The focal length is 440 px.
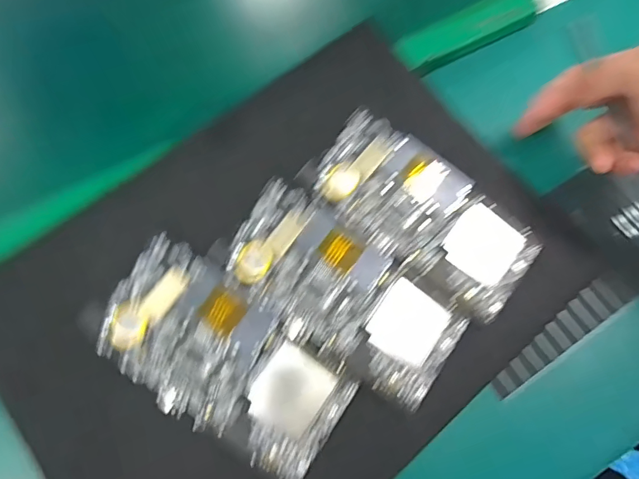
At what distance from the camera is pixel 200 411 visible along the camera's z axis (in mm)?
252

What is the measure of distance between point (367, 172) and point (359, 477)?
18.7cm

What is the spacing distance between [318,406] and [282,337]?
0.045 metres

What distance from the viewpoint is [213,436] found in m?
0.250

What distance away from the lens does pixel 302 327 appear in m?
0.270

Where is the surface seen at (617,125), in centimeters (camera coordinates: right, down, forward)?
(19.6, -7.5, 29.0)

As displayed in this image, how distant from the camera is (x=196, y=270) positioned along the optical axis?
0.901 ft

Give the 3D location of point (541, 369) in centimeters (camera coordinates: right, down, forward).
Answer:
(14.2, 8.4, 28.3)

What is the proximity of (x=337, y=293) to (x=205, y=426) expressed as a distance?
0.108 meters

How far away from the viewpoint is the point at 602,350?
29.3 cm

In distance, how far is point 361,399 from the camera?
0.263 metres

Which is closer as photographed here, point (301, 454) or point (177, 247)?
point (301, 454)

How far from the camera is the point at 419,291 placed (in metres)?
0.277

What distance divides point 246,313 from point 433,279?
120 mm

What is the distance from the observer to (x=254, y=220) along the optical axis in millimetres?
286

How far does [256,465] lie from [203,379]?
0.183 ft

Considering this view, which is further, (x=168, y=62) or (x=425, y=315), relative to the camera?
(x=168, y=62)

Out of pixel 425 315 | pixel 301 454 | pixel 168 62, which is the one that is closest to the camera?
pixel 301 454

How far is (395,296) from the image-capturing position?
0.907 ft

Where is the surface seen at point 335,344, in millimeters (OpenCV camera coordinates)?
(10, 64, 269)

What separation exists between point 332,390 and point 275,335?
47 mm

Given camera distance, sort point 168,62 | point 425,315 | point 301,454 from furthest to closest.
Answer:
point 168,62, point 425,315, point 301,454

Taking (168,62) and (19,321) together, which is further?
(168,62)
